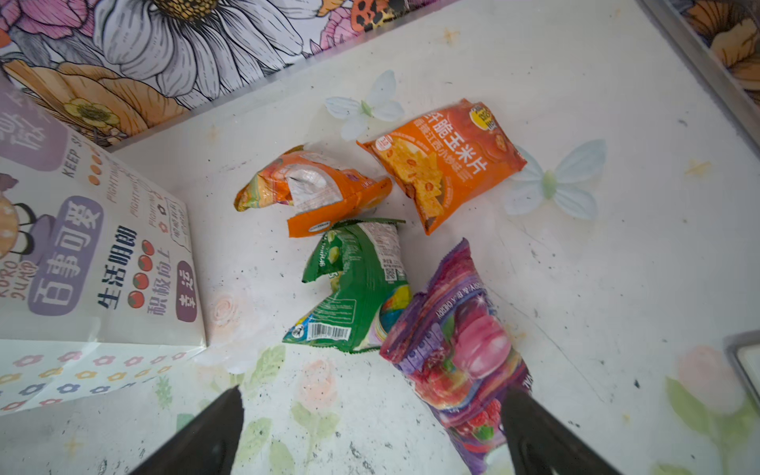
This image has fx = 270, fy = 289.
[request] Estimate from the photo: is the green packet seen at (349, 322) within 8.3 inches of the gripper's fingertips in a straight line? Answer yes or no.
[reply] yes
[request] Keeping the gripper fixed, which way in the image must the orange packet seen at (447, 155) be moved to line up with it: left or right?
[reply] left
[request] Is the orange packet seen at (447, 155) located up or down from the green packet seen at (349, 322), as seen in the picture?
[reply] up
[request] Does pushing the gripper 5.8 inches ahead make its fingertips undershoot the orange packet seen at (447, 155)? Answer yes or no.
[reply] yes
